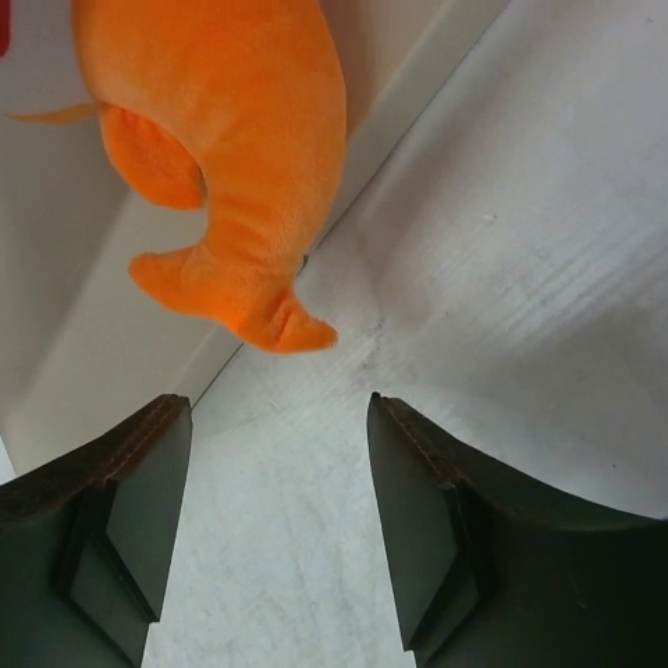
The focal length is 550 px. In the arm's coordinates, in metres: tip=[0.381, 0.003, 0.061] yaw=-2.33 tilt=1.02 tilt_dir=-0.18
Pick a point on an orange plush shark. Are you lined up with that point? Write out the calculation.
Orange plush shark: at (219, 91)
Spot straight below the gripper: (381, 376)
Offset right in the image ≈ -0.011 m
Offset up in the image ≈ 0.083 m
Image right, in the arm's axes = (cos(yaw), sin(yaw)) = (cos(-2.33), sin(-2.33)) = (-0.688, -0.725)
Image up, in the arm's axes = (-sin(yaw), cos(yaw)) = (0.725, -0.688)
Move = offset right · image right + offset up · image up = -0.011 · (-0.688, -0.725) + 0.083 · (0.725, -0.688) = (0.068, -0.049) m
New position = tip + move = (0.381, 0.003) + (0.068, -0.049) = (0.449, -0.046) m
Distance to move = √(0.068² + (-0.049)²) = 0.084 m
Lined up (within 0.02 m)? 0.084 ≥ 0.02, so no
